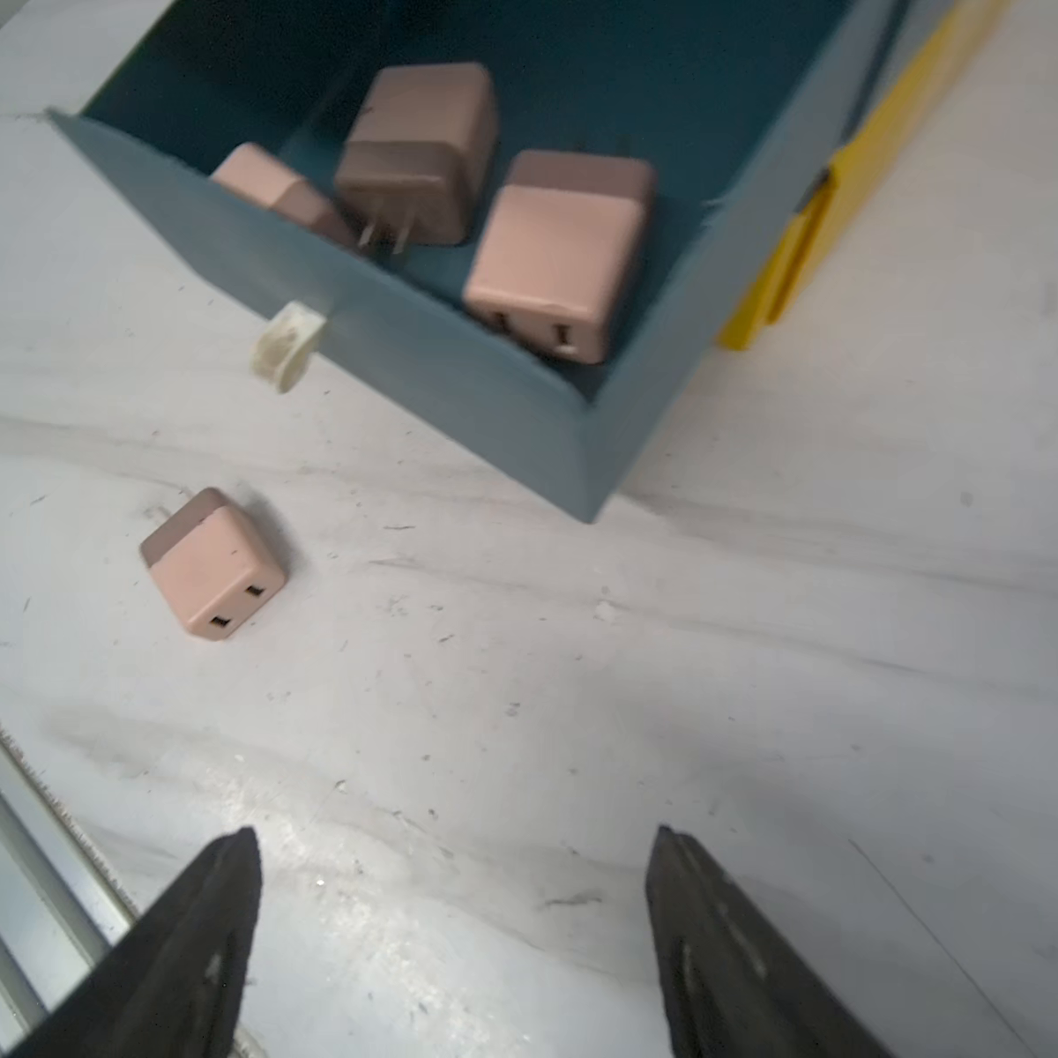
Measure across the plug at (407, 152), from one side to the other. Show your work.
Real size ≈ 4.3 cm
Opposite edges: (348, 135), (485, 175)
Apparent size = √((485 - 348)² + (175 - 135)²) = 143 px
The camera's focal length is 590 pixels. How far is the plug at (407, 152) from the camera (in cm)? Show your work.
Depth = focal length × real size / apparent size = 590 × 4.3 / 143 = 17.7 cm
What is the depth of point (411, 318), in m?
0.121
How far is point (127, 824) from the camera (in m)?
0.231
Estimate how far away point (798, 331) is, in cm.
23.7
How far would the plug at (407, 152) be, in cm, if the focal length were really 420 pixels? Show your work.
Depth = focal length × real size / apparent size = 420 × 4.3 / 143 = 12.6 cm
